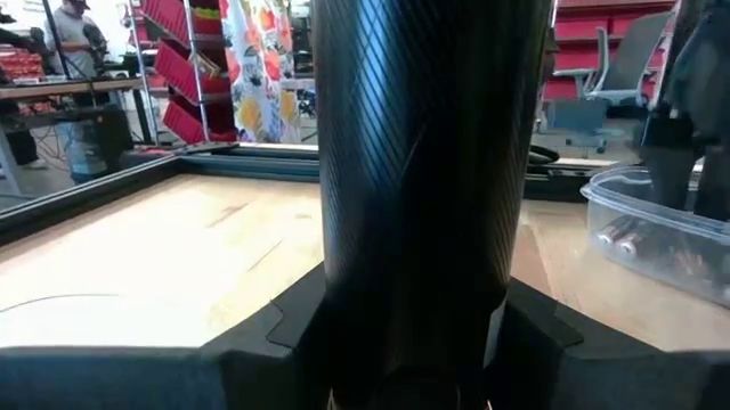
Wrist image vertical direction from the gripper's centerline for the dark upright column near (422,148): up
